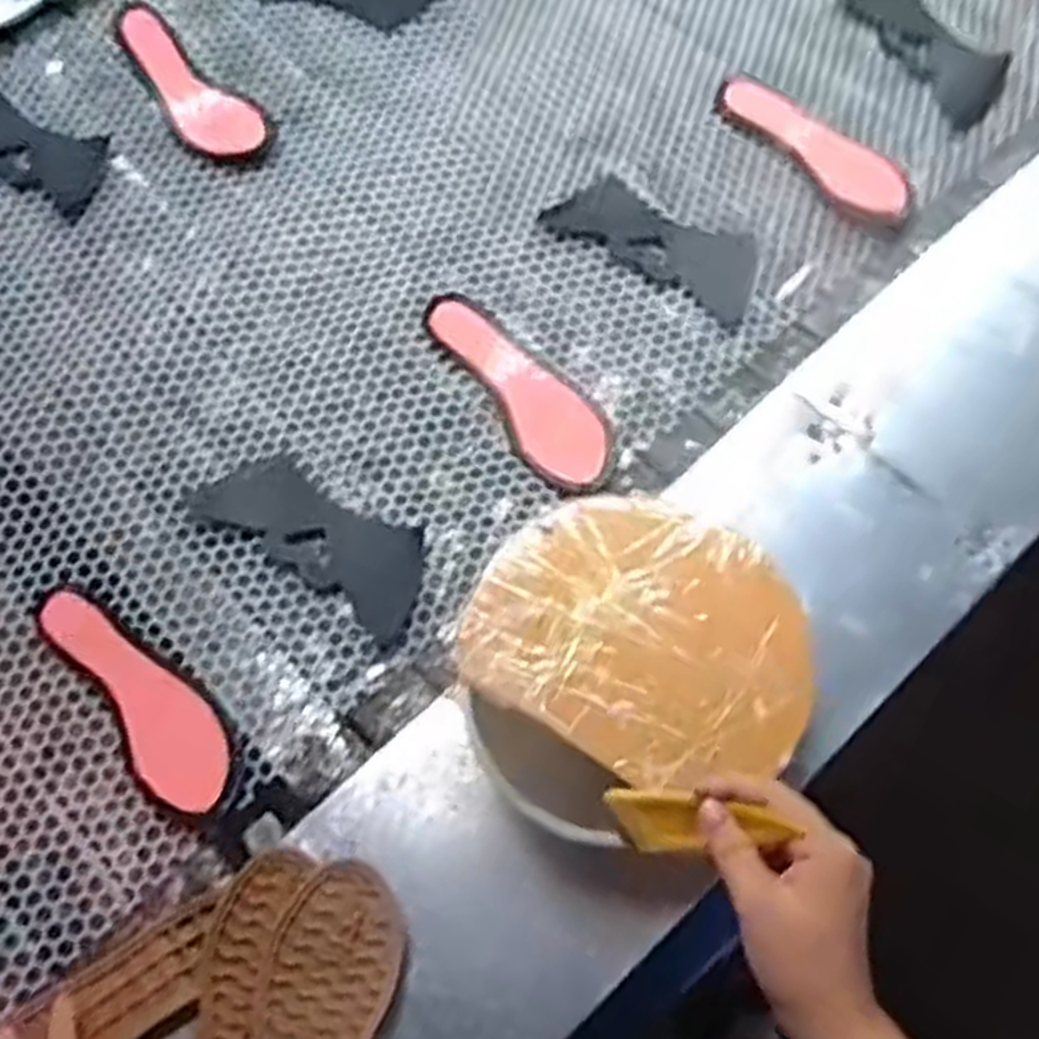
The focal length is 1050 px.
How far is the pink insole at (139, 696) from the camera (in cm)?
81.8
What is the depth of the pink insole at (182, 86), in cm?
104.3
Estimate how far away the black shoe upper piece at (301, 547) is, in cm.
87.1
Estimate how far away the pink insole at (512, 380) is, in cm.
92.3
